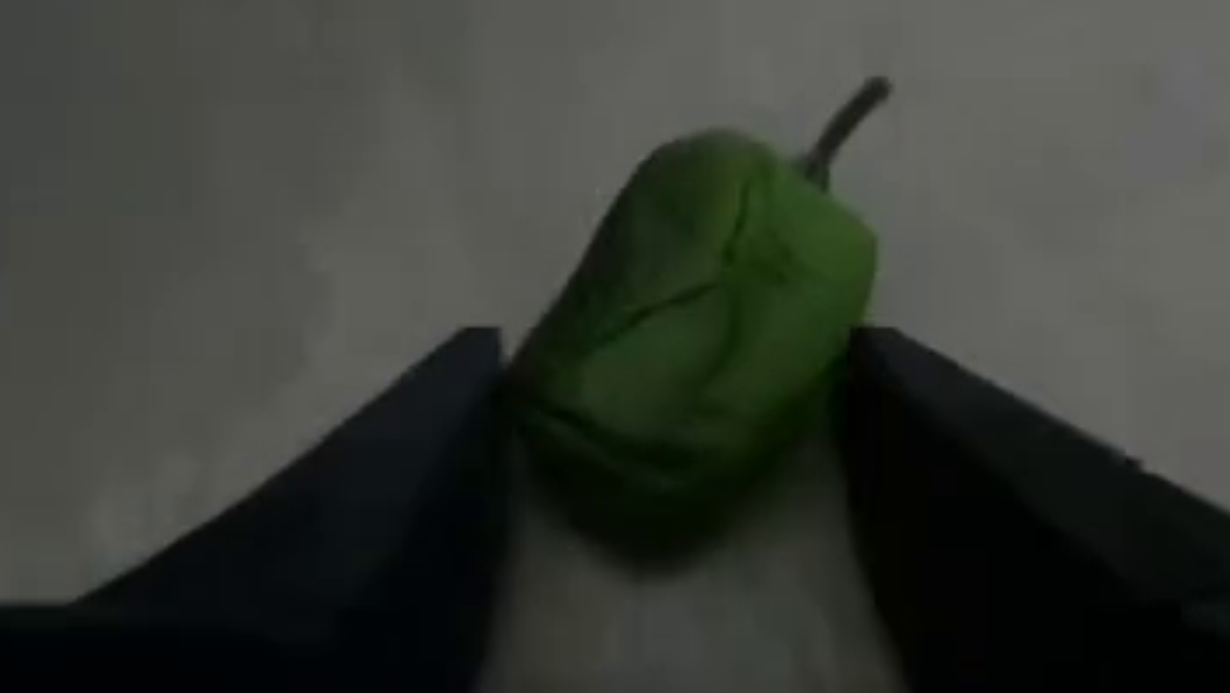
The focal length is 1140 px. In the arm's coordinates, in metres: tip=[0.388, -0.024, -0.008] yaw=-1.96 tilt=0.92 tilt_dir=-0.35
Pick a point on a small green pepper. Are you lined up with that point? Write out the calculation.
Small green pepper: at (698, 311)
Where the gripper would land if lowered vertically: (687, 373)
Gap right in the image ≈ 0.001 m
Gap up in the image ≈ -0.001 m
Image right, in the arm's axes = (cos(yaw), sin(yaw)) = (cos(-1.96), sin(-1.96)) = (-0.379, -0.925)
Image up, in the arm's axes = (-sin(yaw), cos(yaw)) = (0.925, -0.379)
Move = gap right · image right + gap up · image up = 0.001 · (-0.379, -0.925) + (-0.001) · (0.925, -0.379) = (-0.001, -0.001) m
Goal = tip + move = (0.388, -0.024) + (-0.001, -0.001) = (0.387, -0.025) m
Distance to move = √((-0.001)² + (-0.001)²) = 0.001 m
Lined up (within 0.02 m)? 0.001 < 0.02, so yes
